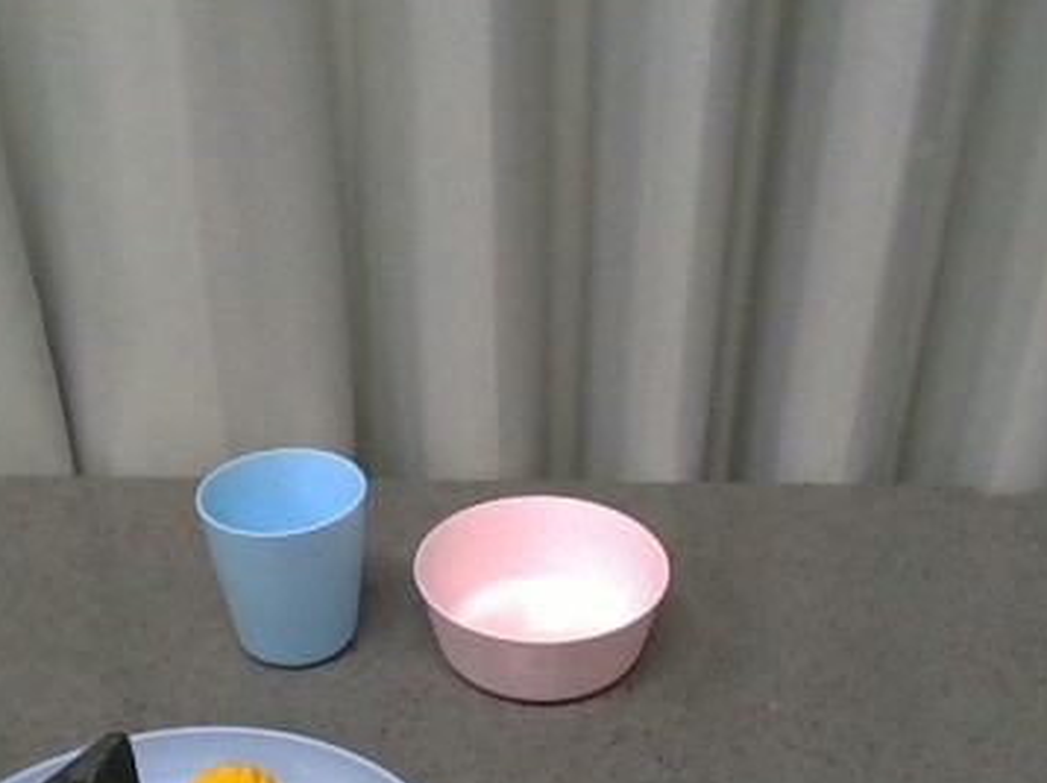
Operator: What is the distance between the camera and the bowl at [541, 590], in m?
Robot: 0.601m.
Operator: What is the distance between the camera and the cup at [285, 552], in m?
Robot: 0.510m.
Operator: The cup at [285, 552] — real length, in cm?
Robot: 10.5cm.
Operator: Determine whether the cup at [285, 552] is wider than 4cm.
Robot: Yes.
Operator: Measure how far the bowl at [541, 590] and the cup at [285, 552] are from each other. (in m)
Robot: 0.148m.
